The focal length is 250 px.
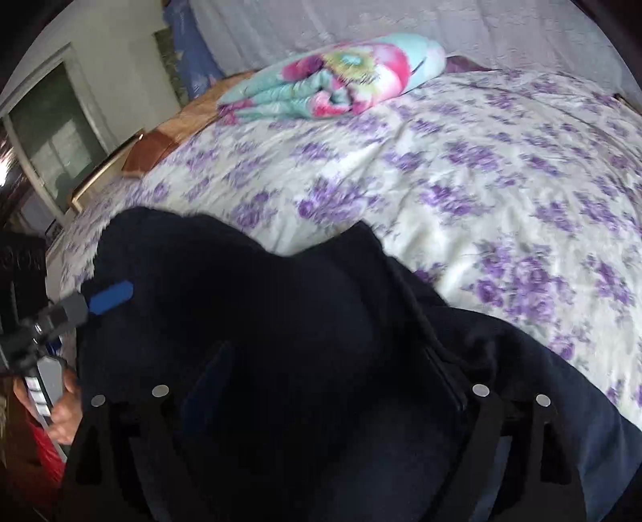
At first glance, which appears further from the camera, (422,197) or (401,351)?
(422,197)

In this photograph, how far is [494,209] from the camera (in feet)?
0.543

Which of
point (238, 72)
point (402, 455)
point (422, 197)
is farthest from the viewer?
point (238, 72)

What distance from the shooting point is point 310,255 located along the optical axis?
0.150 meters

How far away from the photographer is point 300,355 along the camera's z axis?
4.45 inches

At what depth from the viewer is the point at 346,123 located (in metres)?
0.292

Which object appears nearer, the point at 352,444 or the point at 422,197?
the point at 352,444

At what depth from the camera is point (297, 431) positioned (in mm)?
93

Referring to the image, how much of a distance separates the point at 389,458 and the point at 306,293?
0.091 metres

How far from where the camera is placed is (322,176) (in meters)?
0.232

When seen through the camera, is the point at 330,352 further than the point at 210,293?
No

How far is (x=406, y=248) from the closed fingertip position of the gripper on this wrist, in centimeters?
8.6

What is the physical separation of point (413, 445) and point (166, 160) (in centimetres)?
63.3

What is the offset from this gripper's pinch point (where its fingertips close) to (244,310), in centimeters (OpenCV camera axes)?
(-4.4, -1.6, 0.0)

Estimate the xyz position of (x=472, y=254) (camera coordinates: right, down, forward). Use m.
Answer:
(0.103, -0.013, 0.149)

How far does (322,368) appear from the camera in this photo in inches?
4.30

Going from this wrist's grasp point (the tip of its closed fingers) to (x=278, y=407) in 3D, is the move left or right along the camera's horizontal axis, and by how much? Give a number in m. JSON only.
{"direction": "left", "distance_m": 0.022}

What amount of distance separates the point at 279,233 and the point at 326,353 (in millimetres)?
119

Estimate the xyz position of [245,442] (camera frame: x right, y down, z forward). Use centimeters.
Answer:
(-3.5, 7.6, 8.9)

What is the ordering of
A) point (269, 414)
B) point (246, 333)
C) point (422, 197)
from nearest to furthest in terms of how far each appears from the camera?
1. point (269, 414)
2. point (246, 333)
3. point (422, 197)

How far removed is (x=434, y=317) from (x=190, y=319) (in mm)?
141

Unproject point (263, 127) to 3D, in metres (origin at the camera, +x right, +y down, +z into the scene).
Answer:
(-0.111, -0.271, 0.392)

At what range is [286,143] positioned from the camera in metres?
0.307

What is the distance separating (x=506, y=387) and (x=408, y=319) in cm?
6.3

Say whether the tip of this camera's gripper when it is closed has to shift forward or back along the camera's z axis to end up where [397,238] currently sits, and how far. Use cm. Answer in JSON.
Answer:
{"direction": "forward", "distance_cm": 4.3}

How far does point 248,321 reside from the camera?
4.96 inches

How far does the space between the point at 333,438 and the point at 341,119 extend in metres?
0.368
